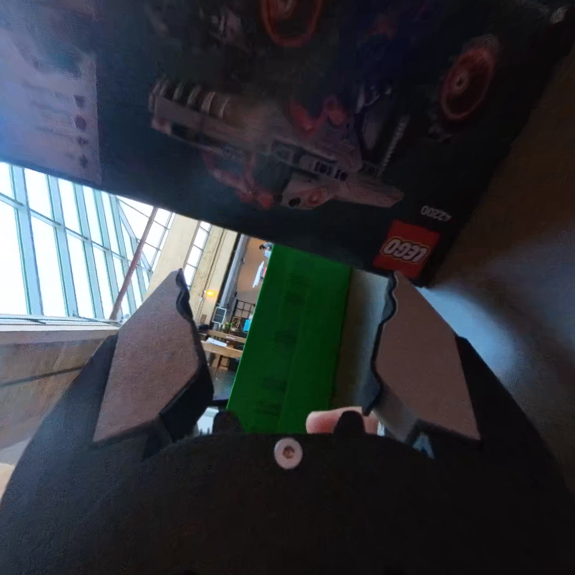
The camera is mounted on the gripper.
**What's the range from the camera to the green box-like panel near (292, 342)? Roughly is fine.**
Roughly 10 in.

**What's the range from the camera to pixel (373, 448)? Roughly is fine.**
Roughly 2 in.

**What's the range from the camera to pixel (306, 319)? Roughly is fine.**
Roughly 11 in.

**What's the range from the camera to pixel (266, 214)? Roughly is fine.**
Roughly 5 in.

**What's the range from the camera to pixel (358, 390)? Roughly is fine.**
Roughly 8 in.

**What's the range from the camera to pixel (546, 195)? Roughly is fine.**
Roughly 4 in.

**Is the gap between the camera and pixel (317, 320) smaller than 23 in? Yes or no?**
yes

